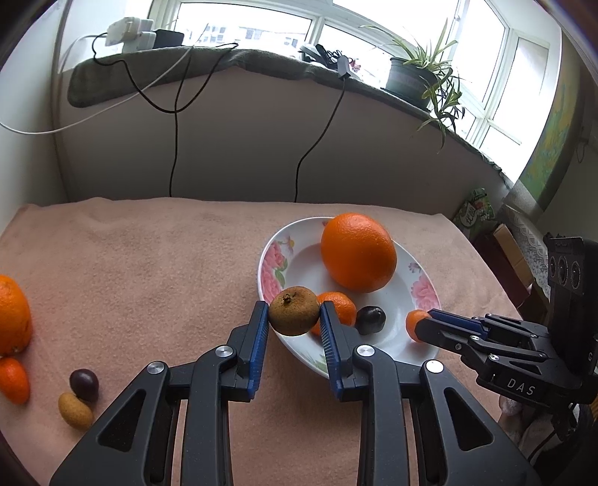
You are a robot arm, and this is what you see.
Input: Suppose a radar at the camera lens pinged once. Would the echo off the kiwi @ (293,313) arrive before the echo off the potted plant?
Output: yes
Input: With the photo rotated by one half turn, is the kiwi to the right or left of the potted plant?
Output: right
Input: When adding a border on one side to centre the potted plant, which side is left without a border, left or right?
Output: left
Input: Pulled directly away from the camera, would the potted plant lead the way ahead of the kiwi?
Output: yes
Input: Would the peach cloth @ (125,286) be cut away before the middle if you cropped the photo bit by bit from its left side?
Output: yes
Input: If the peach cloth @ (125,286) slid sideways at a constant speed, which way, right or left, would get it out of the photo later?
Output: right
